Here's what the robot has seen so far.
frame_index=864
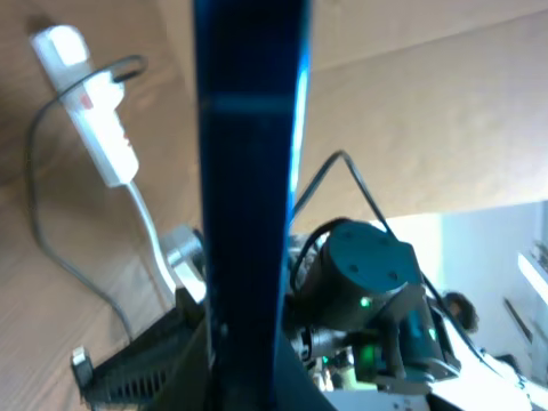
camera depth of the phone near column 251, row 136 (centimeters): 4.5
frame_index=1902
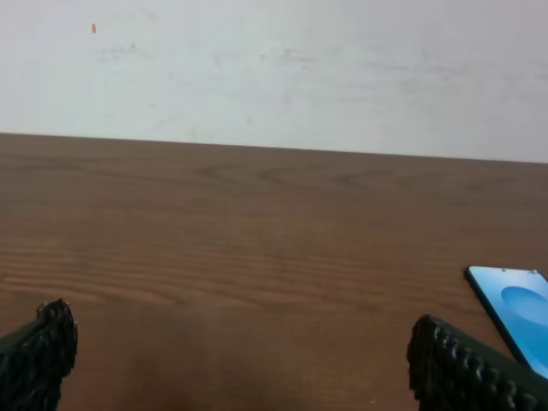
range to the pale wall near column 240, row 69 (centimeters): 56.4
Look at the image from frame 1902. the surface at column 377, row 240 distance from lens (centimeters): 43.2
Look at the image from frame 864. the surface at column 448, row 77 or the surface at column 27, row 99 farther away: surface at column 448, row 77
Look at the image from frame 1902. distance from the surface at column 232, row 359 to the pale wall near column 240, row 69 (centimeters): 43.2
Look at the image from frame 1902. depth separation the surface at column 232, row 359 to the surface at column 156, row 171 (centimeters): 23.7
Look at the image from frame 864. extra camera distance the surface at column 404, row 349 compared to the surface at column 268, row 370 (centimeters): 22.2
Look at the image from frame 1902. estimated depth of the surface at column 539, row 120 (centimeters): 64.1
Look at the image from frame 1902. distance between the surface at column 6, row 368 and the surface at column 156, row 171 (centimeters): 46.8
